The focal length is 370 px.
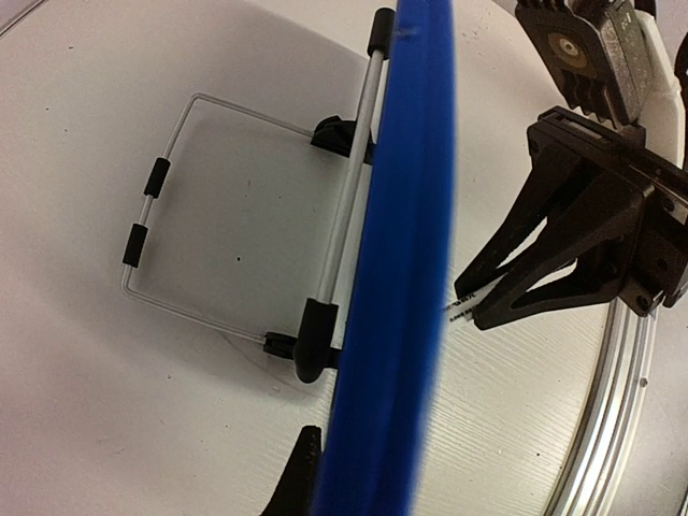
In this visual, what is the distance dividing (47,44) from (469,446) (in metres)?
0.519

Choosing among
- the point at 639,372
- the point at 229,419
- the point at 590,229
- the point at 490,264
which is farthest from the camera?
the point at 639,372

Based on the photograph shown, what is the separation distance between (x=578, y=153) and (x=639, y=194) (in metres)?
0.035

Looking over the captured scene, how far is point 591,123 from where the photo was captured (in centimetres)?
13.9

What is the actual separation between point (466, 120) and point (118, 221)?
1.046 feet

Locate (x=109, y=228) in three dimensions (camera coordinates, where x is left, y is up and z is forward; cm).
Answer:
(15.5, 1.6, 21.9)

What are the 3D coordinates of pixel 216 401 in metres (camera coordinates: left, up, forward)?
(0.075, -0.095, 0.210)

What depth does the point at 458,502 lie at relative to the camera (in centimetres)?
22.9

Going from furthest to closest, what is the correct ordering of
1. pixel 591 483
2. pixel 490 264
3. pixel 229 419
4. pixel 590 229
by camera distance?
pixel 591 483 > pixel 229 419 > pixel 490 264 > pixel 590 229

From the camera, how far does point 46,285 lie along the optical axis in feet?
0.643

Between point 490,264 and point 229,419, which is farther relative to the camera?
point 229,419

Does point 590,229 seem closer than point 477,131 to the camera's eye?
Yes

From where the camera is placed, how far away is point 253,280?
23.8cm

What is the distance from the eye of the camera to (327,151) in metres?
0.280

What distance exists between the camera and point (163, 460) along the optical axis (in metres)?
0.190

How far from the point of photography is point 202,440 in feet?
0.658

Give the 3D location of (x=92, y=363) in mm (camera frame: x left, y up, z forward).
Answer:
(156, -73, 193)

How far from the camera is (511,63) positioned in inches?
15.43

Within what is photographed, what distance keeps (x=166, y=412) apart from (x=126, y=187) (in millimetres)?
156

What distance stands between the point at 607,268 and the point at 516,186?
21.4 cm

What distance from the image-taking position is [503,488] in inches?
9.46

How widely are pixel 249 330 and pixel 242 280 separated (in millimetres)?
34

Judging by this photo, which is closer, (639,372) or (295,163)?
(295,163)
